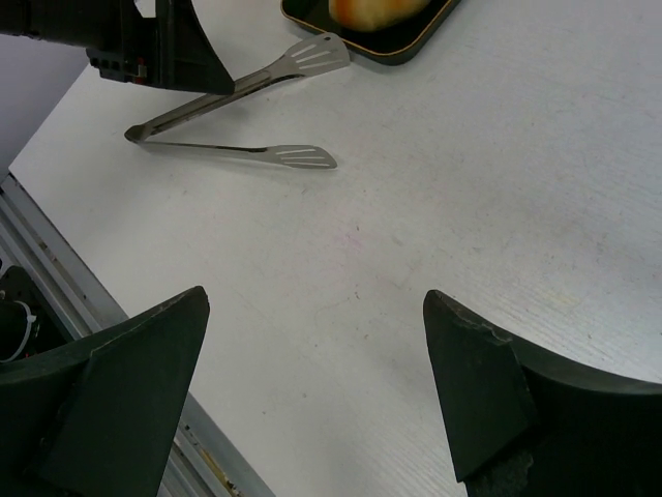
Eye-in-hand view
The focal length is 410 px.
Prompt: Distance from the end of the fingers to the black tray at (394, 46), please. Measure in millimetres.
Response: 319

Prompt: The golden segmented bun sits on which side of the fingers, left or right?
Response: right

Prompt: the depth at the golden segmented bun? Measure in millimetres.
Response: 371

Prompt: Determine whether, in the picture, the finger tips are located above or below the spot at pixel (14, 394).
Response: above

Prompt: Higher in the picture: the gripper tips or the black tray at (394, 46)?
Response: the black tray at (394, 46)

